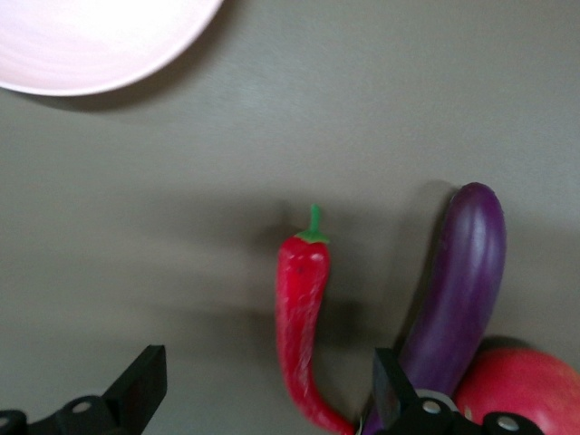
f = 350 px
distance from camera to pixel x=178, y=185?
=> Depth: 21.3 cm.
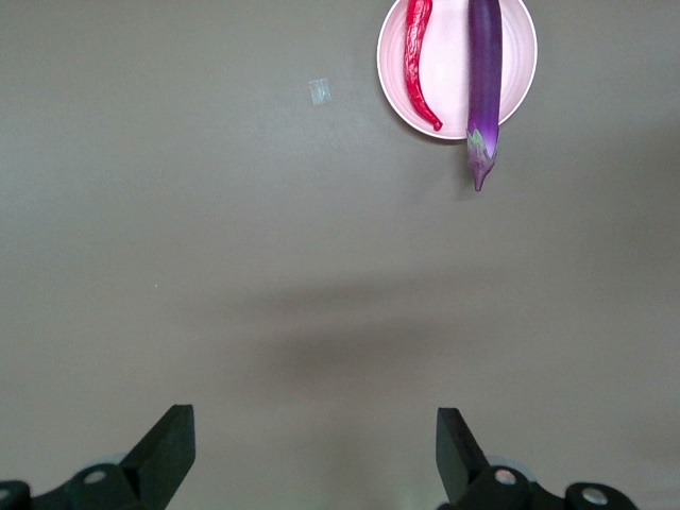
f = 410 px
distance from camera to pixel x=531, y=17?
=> Depth: 51.6 cm.
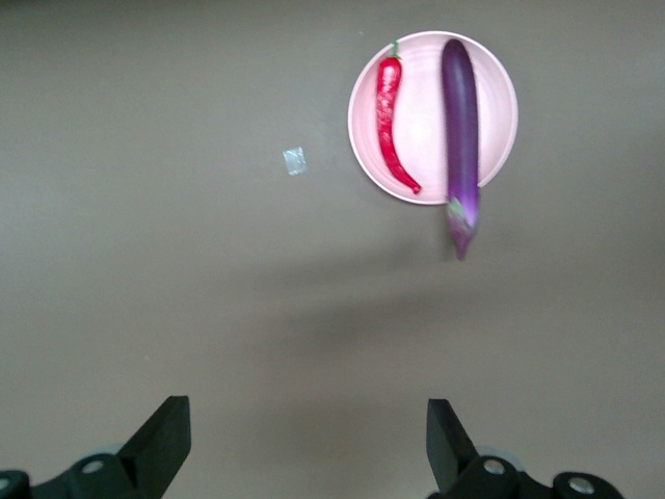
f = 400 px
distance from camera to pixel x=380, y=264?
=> Depth: 52.9 cm.
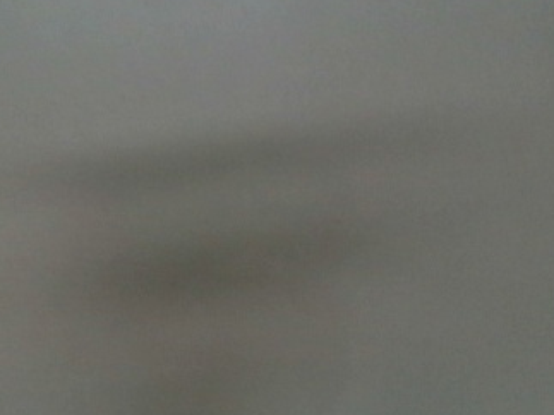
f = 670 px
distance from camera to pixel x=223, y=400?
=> Depth: 58.8 cm.
